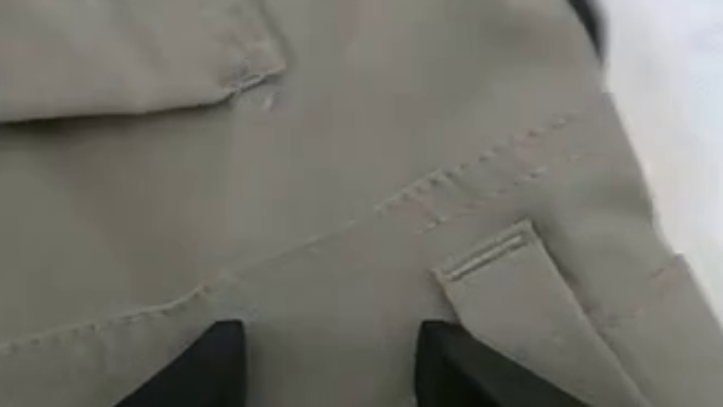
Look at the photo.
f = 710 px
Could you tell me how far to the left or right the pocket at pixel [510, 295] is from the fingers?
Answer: 2.7 cm right
